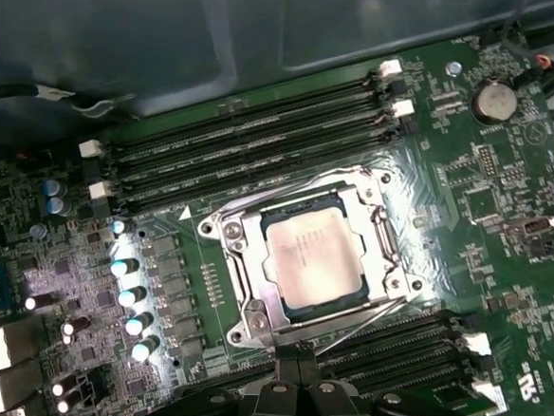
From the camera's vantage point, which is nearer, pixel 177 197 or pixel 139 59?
pixel 139 59

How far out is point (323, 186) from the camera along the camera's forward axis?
0.188 m

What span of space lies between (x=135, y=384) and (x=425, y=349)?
0.473 feet

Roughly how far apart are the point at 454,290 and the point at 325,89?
0.121 metres

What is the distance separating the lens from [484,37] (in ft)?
0.661

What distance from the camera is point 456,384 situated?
178 mm

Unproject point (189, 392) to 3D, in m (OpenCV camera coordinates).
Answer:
(-0.042, 0.089, 0.179)

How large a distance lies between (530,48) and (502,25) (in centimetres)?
3.8

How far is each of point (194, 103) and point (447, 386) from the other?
7.38 inches

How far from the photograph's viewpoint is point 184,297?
0.181 metres

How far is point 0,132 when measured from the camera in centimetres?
15.9

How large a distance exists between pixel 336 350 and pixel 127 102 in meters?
0.157

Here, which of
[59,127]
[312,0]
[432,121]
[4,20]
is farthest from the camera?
[432,121]

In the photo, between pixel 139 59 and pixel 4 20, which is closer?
pixel 4 20

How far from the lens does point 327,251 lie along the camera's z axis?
0.182 meters

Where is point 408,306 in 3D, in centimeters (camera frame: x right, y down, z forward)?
(6.6, 4.9, 18.9)

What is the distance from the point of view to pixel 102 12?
115 millimetres

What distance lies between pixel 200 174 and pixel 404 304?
0.121 meters

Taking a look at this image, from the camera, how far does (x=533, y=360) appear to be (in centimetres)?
19.0

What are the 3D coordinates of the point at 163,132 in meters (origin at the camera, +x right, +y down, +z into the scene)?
(-0.057, -0.038, 0.188)

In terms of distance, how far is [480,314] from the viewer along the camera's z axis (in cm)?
19.1

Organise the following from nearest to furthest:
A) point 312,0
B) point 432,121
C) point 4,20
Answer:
point 4,20 < point 312,0 < point 432,121

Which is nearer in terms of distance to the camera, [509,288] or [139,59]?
[139,59]
